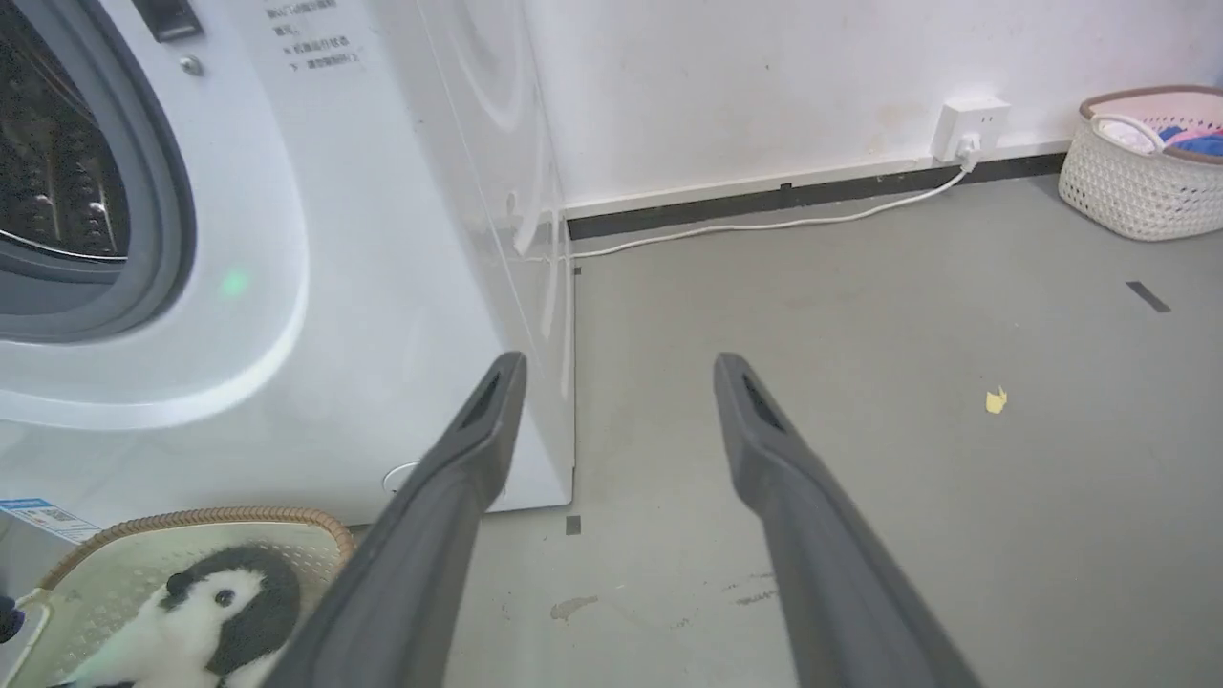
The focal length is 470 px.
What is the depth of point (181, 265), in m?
0.282
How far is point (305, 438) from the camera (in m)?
0.375
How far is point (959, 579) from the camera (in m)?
0.421
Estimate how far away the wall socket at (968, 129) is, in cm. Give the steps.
Real size ≈ 10.3 cm
Opposite edges: (938, 120), (998, 138)
Size in pixels = sqrt((998 - 938)^2 + (138 - 120)^2) = 63 px
Depth = focal length * real size / size in pixels = 470 * 10.3 / 63 = 76.8 cm
